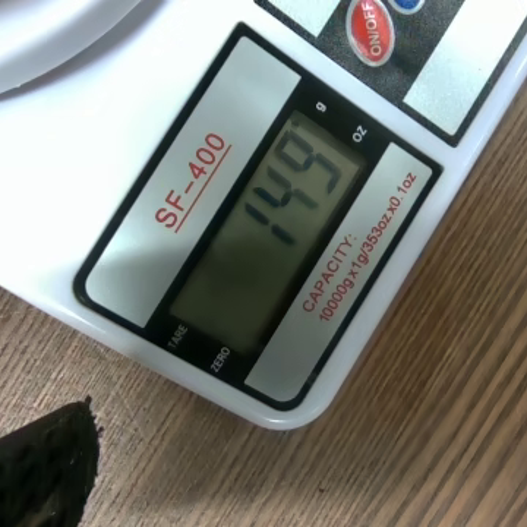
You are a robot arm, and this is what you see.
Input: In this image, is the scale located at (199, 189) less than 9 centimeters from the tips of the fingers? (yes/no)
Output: Yes.
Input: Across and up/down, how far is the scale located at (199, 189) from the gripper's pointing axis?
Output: Left: 2.7 centimeters, up: 4.2 centimeters.
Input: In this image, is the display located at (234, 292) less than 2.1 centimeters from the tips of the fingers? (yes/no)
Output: No.
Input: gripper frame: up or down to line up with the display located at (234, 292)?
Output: Up.
